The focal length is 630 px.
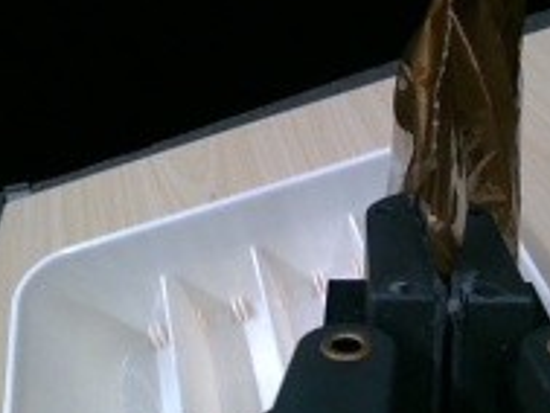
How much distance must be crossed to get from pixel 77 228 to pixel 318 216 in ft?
0.69

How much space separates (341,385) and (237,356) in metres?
0.32

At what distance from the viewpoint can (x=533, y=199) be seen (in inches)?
15.77

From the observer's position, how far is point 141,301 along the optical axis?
366 mm

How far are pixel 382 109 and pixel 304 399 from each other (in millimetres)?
444

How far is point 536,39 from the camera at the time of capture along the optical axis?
50.5 cm

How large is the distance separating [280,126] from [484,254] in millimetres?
423

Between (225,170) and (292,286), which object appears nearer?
(292,286)

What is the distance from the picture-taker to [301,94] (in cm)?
118.9

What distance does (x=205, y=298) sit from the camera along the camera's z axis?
373 mm

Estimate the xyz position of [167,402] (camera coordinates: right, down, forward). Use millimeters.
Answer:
(-59, 110, 367)

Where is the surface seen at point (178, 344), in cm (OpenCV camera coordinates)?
(-4.7, 6.9, 32.9)

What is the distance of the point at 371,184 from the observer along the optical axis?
340mm

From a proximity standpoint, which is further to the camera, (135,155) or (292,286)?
(135,155)

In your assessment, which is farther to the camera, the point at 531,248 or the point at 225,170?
the point at 225,170

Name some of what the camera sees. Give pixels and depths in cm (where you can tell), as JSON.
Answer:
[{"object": "pouch", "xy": [464, 123]}, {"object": "tray", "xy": [80, 341], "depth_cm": 35.5}]

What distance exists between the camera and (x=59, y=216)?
491 mm

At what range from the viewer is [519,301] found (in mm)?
73
